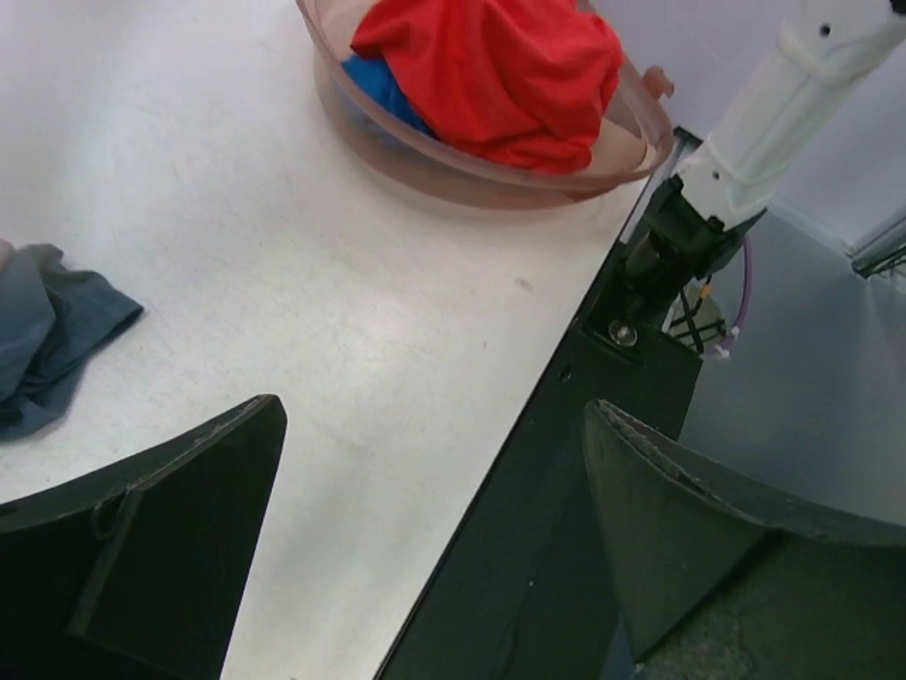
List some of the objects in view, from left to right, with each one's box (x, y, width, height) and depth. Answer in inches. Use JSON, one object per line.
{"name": "blue cloth", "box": [0, 245, 143, 196], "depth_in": 14.5}
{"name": "clear plastic basket", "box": [297, 0, 377, 198], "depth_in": 23.5}
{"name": "blue cloth", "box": [343, 55, 92, 81], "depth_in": 21.5}
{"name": "red cloth", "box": [351, 0, 272, 173], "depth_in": 19.9}

